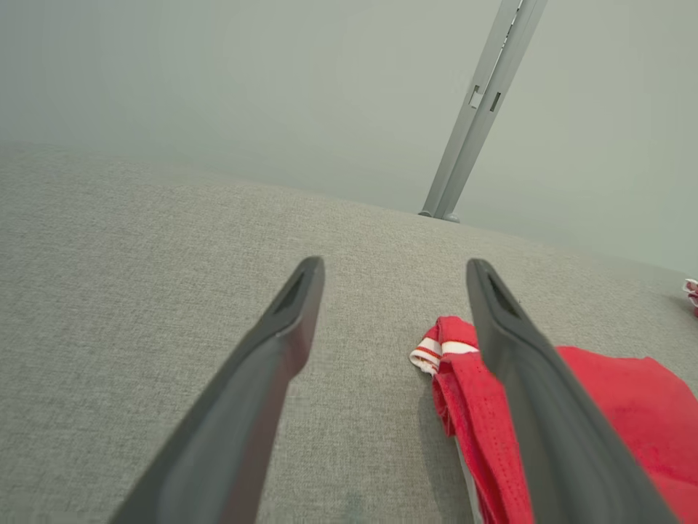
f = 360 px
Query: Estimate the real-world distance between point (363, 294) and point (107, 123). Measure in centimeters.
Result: roughly 63.4 cm
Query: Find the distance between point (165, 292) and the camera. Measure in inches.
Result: roughly 9.3 in
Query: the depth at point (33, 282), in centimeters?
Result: roughly 22.2 cm
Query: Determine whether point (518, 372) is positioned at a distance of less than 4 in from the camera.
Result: yep
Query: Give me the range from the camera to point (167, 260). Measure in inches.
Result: roughly 10.2 in
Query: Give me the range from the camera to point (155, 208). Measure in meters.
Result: roughly 0.309 m
